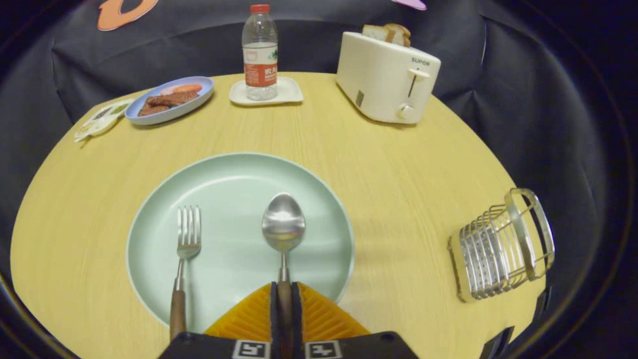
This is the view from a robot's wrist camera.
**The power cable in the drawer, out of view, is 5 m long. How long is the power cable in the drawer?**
5 m

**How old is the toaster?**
Can't tell from the photo

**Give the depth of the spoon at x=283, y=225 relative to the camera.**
17.7 centimetres

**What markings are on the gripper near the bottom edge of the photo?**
It has small square black-and-white markers on it.

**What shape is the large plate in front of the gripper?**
Round

